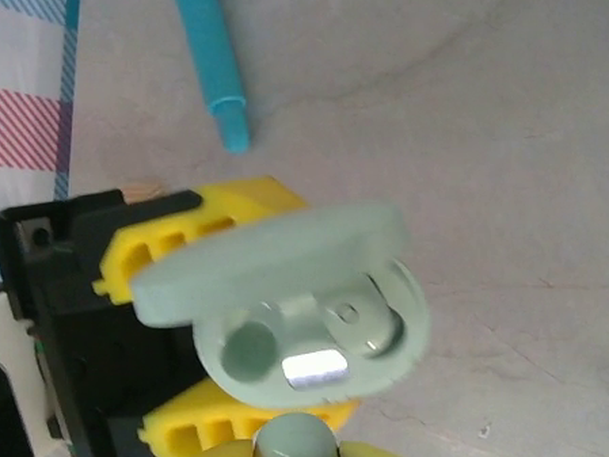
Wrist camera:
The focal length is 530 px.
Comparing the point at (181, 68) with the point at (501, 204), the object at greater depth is the point at (181, 68).
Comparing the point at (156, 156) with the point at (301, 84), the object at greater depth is the point at (156, 156).
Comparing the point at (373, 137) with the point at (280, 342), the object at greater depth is the point at (373, 137).
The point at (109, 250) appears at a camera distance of 0.141 m.
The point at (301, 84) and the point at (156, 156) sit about 0.180 m from each other.
